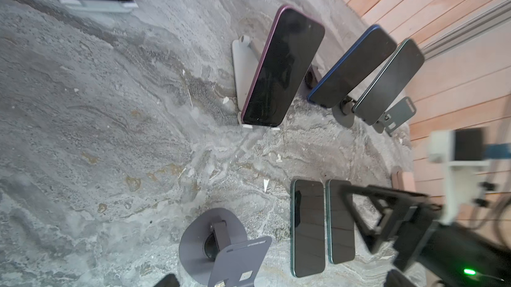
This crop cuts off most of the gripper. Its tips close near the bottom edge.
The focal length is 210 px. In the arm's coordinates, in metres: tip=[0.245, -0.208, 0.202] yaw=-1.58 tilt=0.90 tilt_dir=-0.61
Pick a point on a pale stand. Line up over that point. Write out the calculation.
Pale stand: at (99, 6)
Going straight down, the gripper lands at: (183, 245)
Offset right in the image: about -0.112 m
Offset up in the image: about 0.238 m
Image right, in the arm's axes = (cos(yaw), sin(yaw)) = (cos(-1.58), sin(-1.58)) = (-0.009, -1.000)
Image up, in the arm's axes = (-sin(yaw), cos(yaw)) = (1.000, -0.009)
Move = offset right * image right + offset up * image up = -0.112 * (-0.009, -1.000) + 0.238 * (1.000, -0.009) = (0.239, 0.110) m
Goal = tip + move = (0.245, -0.208) + (0.239, 0.110) = (0.484, -0.098) m
Length of the move = sqrt(0.239^2 + 0.110^2) = 0.263 m
Already lined up (within 0.02 m)? 0.263 >= 0.02, so no
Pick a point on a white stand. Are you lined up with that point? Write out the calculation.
White stand: at (239, 69)
Going straight down, the gripper lands at: (183, 245)
Offset right in the image: about 0.054 m
Offset up in the image: about 0.239 m
Image right, in the arm's axes = (cos(yaw), sin(yaw)) = (cos(-1.58), sin(-1.58)) = (-0.009, -1.000)
Image up, in the arm's axes = (-sin(yaw), cos(yaw)) = (1.000, -0.009)
Move = offset right * image right + offset up * image up = 0.054 * (-0.009, -1.000) + 0.239 * (1.000, -0.009) = (0.239, -0.056) m
Goal = tip + move = (0.245, -0.208) + (0.239, -0.056) = (0.484, -0.264) m
Length of the move = sqrt(0.239^2 + (-0.056)^2) = 0.245 m
Lined up (within 0.02 m)? 0.245 >= 0.02, so no
